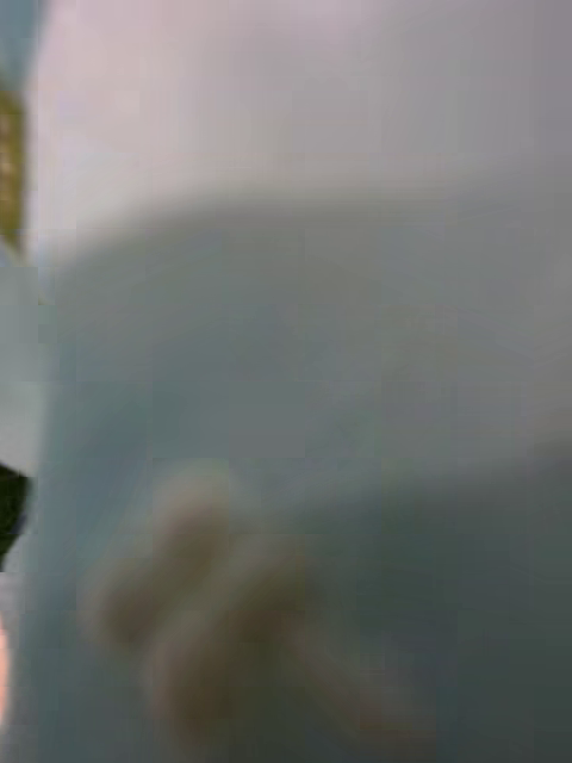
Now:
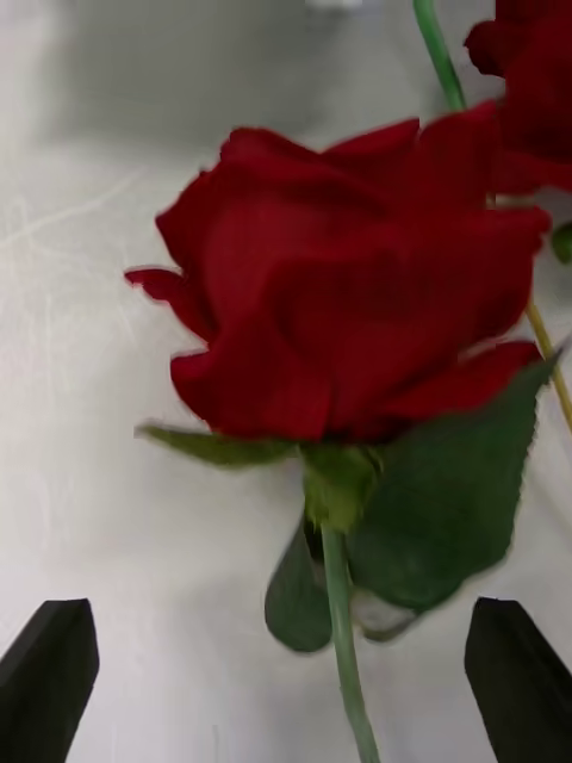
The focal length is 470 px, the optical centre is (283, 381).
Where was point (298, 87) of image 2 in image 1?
out of view
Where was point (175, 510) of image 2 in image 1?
out of view
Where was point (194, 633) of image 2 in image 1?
out of view
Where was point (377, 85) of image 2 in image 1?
out of view
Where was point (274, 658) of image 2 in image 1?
out of view
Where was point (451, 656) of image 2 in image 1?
out of view
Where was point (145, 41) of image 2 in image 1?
out of view
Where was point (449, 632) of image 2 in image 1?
out of view
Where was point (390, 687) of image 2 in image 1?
out of view
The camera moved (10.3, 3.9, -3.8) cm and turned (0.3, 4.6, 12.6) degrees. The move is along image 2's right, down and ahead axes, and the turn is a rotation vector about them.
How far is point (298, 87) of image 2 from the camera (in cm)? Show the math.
Same point in image 1: out of view, so can't triangulate
Estimated depth ≈ 14.4 cm
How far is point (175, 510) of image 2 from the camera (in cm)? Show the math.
Same point in image 1: out of view, so can't triangulate
Estimated depth ≈ 14.6 cm
